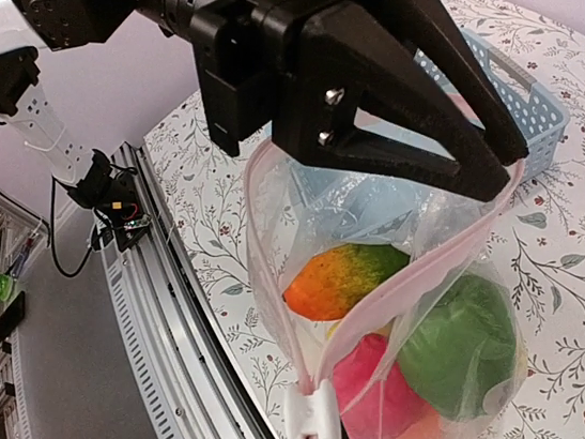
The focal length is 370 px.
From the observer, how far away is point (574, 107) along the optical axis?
35.9 centimetres

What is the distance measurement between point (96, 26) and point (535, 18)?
2.095ft

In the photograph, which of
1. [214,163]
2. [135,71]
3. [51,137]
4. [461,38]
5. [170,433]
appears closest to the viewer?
[461,38]

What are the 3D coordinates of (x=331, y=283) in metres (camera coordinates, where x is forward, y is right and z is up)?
(0.242, 0.026, -0.043)

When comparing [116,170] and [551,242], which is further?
[116,170]

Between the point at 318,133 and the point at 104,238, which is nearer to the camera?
the point at 318,133

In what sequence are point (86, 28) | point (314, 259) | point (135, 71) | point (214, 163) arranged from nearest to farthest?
point (86, 28) < point (314, 259) < point (214, 163) < point (135, 71)

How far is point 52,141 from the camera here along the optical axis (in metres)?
0.423

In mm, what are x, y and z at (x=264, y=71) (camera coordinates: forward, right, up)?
(116, -10, 50)

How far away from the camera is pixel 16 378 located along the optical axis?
1.893 feet

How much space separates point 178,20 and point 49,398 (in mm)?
670

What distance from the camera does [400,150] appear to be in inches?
5.08

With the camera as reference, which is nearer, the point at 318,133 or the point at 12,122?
the point at 318,133

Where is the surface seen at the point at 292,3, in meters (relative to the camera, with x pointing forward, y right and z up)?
(0.096, -0.001, 0.064)

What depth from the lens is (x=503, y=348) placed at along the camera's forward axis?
0.537 feet

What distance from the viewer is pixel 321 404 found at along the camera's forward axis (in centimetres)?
7.6

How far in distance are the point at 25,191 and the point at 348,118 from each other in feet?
2.799

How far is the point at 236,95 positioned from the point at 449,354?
6.31 inches

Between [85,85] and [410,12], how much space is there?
0.756 meters

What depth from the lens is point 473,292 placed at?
0.564 ft

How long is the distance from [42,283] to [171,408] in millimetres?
501

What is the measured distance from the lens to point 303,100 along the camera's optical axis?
4.69 inches

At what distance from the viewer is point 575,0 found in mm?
382
